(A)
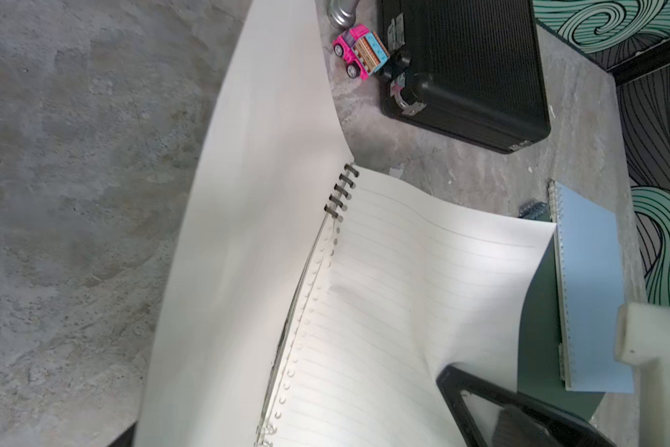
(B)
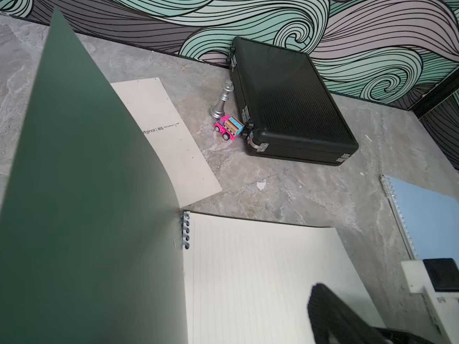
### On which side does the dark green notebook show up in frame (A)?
Right

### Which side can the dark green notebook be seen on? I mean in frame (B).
Left

